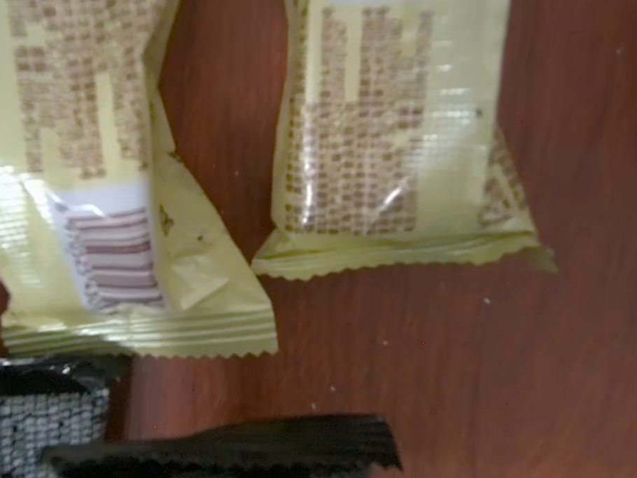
- point (x=595, y=32) distance from lens (m): 0.099
- point (x=52, y=207) or point (x=264, y=379) nearer camera: point (x=52, y=207)
- point (x=514, y=248) depth from viewpoint (m): 0.083
- d(point (x=290, y=314), point (x=264, y=379)) (m): 0.016
- point (x=595, y=32) to point (x=52, y=207) dist (m): 0.100
